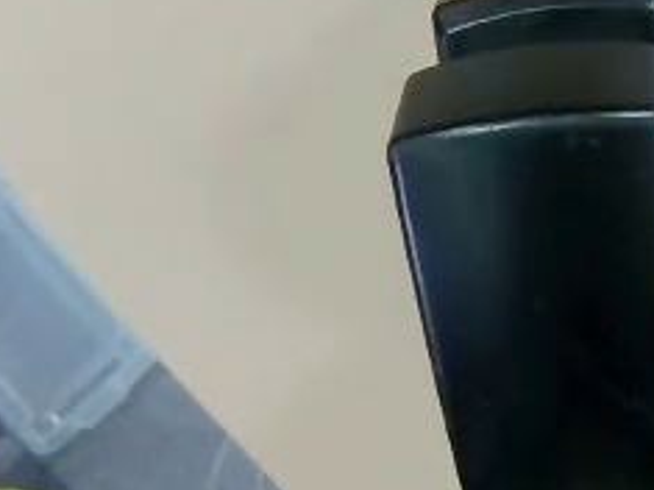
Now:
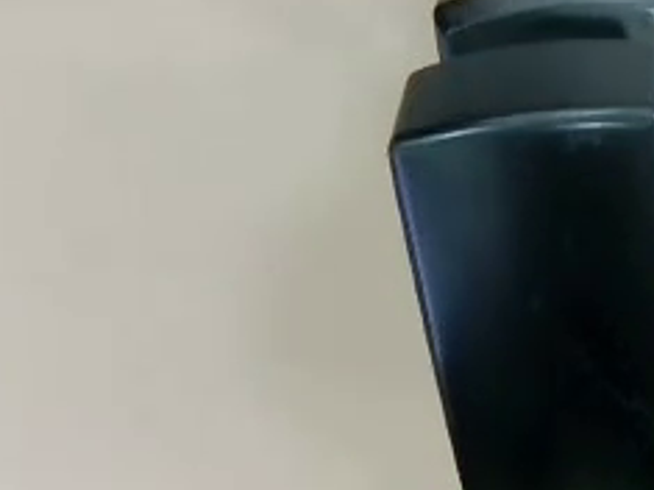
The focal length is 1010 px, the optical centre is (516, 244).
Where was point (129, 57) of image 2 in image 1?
out of view
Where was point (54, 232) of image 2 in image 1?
out of view
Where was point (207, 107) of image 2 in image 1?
out of view
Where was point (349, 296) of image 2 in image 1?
out of view
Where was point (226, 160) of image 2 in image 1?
out of view
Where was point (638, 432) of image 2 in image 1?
on the gripper
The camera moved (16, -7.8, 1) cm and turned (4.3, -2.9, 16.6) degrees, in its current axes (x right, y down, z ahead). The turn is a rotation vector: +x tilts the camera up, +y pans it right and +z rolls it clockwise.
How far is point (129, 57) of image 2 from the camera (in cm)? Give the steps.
Match in image 1: out of view, so can't triangulate
Depth by eye ≈ 35.2 cm
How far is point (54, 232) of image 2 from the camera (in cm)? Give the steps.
Match in image 1: out of view, so can't triangulate
Depth by eye ≈ 36.7 cm
